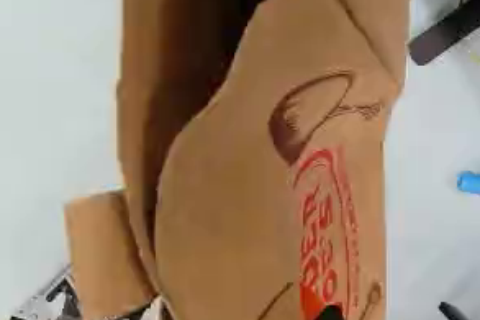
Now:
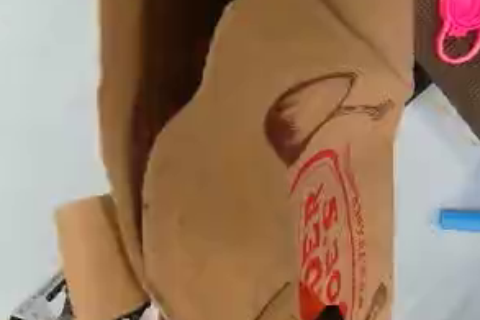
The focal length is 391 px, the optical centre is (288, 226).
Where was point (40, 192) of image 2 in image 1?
[40, 93]
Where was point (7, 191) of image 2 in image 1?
[4, 87]
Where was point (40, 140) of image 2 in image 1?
[48, 33]
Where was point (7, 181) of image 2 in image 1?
[5, 75]
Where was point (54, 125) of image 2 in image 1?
[67, 18]
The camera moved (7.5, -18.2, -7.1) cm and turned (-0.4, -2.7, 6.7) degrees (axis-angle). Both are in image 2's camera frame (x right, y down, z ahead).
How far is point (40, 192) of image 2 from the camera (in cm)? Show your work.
Same point in image 1: (40, 93)
Lens distortion: small
Without the rotation = (40, 93) rotated by (0.4, 2.7, -6.7) degrees = (51, 122)
Parallax in y = 122 - 192 = -70 px
Pixels from centre = 122 - 226 = -104 px
Depth = (focal length × move down - pixels from centre × move ahead) / parallax = (391 × (-18.2) - (-104) × (-7.1)) / (-70) = (-7116.2 - 738.4) / (-70) = -7854.6 / (-70) = 112.2 cm
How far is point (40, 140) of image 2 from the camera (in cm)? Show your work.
Same point in image 1: (48, 33)
Lens distortion: small
Without the rotation = (48, 33) rotated by (0.4, 2.7, -6.7) degrees = (52, 63)
Parallax in y = 63 - 140 = -77 px
Pixels from centre = 63 - 226 = -163 px
Depth = (focal length × move down - pixels from centre × move ahead) / parallax = (391 × (-18.2) - (-163) × (-7.1)) / (-77) = (-7116.2 - 1157.3) / (-77) = -8273.5 / (-77) = 107.4 cm
